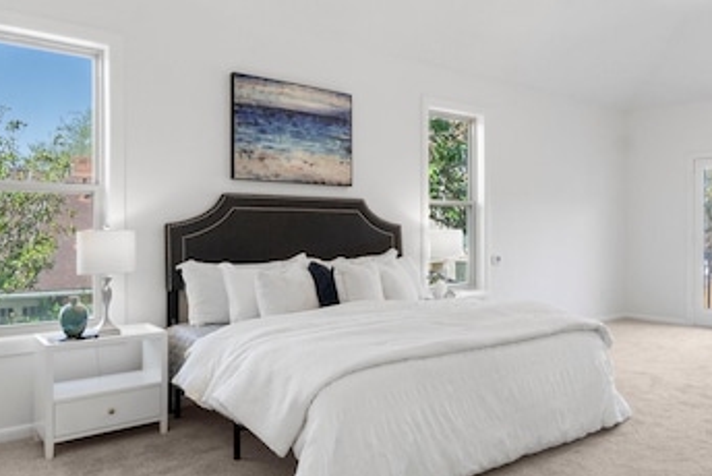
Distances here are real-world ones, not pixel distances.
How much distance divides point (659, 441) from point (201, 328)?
267 cm

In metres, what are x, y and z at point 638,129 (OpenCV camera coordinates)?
(3.38, -1.30, 7.20)

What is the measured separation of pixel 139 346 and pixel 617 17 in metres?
4.65

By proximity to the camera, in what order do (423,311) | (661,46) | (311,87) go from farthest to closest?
(661,46)
(311,87)
(423,311)

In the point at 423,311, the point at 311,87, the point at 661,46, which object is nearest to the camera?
the point at 423,311

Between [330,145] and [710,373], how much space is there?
11.2ft

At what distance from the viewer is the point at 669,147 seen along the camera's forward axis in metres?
6.90

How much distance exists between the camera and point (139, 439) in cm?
363

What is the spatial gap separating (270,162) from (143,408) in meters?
1.85

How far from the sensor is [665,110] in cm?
693

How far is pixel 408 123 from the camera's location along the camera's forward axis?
5381 millimetres

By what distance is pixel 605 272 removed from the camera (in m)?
7.08

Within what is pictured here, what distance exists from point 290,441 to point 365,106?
3.22 m

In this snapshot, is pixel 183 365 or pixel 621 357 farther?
pixel 621 357

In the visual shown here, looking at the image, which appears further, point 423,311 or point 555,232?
point 555,232

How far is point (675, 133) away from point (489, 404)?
17.6 feet

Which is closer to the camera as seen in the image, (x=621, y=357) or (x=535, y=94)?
(x=621, y=357)

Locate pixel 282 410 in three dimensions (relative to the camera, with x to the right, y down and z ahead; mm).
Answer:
(-277, 680, 2553)

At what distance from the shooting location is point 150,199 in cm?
417

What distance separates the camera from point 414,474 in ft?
8.47

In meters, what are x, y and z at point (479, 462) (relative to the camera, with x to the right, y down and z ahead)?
(0.56, 1.01, 2.80)

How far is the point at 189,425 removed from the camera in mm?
3814

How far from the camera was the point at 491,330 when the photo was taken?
3161mm
